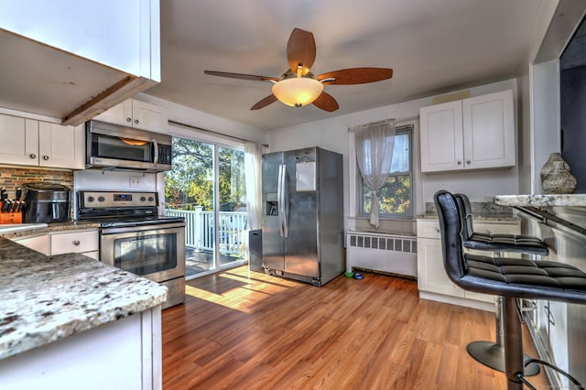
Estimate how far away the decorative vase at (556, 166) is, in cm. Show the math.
Endpoints: (540, 175), (569, 165)
Real size ≈ 20.0 cm
Size in pixels = √((569 − 540)² + (175 − 165)²) = 31 px
Focal length ≈ 270 px
Depth = focal length × real size ÷ size in pixels = 270 × 20.0 ÷ 31 = 174.2 cm
